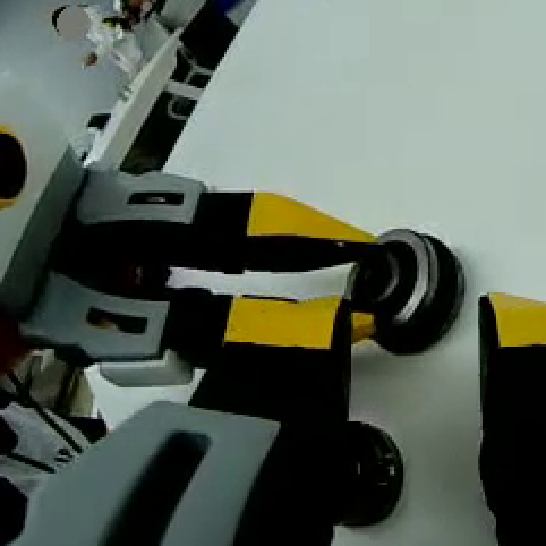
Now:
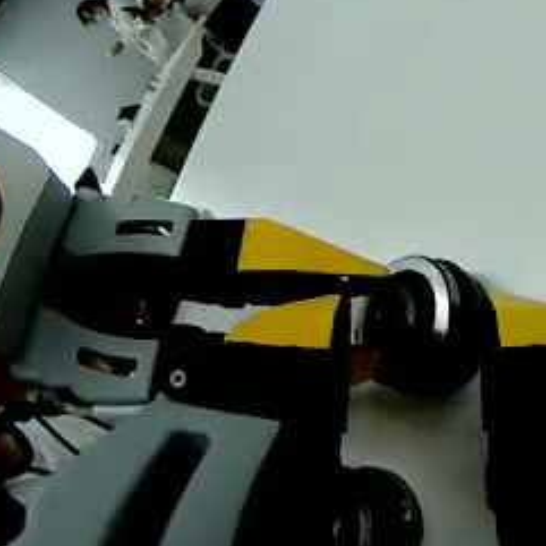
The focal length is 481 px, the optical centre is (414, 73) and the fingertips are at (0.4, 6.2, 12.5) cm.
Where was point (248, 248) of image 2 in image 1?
[255, 217]
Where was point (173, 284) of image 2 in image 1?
[183, 250]
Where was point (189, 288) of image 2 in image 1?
[198, 255]
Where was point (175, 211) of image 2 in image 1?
[185, 185]
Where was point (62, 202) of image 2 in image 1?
[76, 172]
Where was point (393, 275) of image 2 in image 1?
[382, 244]
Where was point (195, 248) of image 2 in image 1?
[205, 216]
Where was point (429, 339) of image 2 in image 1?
[411, 302]
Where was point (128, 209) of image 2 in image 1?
[138, 182]
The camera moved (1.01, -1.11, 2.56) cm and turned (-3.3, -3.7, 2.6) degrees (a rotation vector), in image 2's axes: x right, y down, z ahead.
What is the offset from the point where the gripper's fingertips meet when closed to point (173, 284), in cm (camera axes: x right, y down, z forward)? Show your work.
Same point in image 1: (183, 250)
Lens distortion: too large to triangulate
Estimated depth ≈ 14.1 cm
Right of the camera ≈ -8.4 cm
Down from the camera ≈ 7.4 cm
Offset = (right, down, depth) - fingertips = (-8.4, 7.4, 14.1) - (0.4, 6.2, 12.5) = (-8.8, 1.2, 1.6) cm
Would closing now pinch that exact spot? no
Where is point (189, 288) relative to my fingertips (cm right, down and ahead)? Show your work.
Same point in image 1: (198, 255)
Lens distortion: too large to triangulate
Estimated depth ≈ 14.0 cm
Right of the camera ≈ -7.7 cm
Down from the camera ≈ 7.4 cm
Offset = (right, down, depth) - fingertips = (-7.7, 7.4, 14.0) - (0.4, 6.2, 12.5) = (-8.1, 1.2, 1.5) cm
Would closing now pinch that exact spot? no
